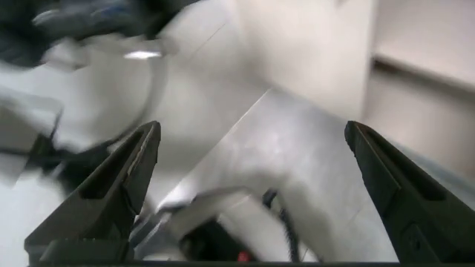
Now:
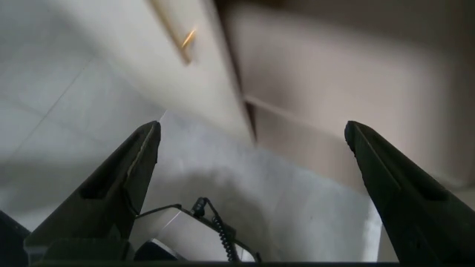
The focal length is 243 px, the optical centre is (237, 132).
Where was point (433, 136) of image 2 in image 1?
out of view
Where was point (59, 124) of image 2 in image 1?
[190, 75]
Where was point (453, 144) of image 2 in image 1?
out of view
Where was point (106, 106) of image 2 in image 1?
[225, 70]
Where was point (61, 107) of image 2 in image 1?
[196, 60]
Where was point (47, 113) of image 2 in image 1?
[186, 62]
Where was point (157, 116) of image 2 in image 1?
[260, 93]
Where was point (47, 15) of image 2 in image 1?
out of view
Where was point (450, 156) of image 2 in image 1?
out of view
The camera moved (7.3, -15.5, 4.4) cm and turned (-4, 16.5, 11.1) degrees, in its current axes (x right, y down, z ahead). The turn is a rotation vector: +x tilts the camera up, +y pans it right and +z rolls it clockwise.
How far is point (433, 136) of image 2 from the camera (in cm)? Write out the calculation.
Match in image 1: out of view, so can't triangulate
Depth by eye ≈ 40.3 cm
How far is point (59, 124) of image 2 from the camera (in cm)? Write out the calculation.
Match in image 1: (190, 75)
Lens distortion: small
Without the rotation = (190, 75) rotated by (4, -16.5, -11.1) degrees = (96, 68)
Parallax in y = 68 - 124 = -56 px
Pixels from centre = 68 - 132 = -64 px
Depth = (focal length × move down - pixels from centre × move ahead) / parallax = (243 × (-15.5) - (-64) × 4.4) / (-56) = (-3766.5 - (-281.6)) / (-56) = -3484.9 / (-56) = 62.2 cm
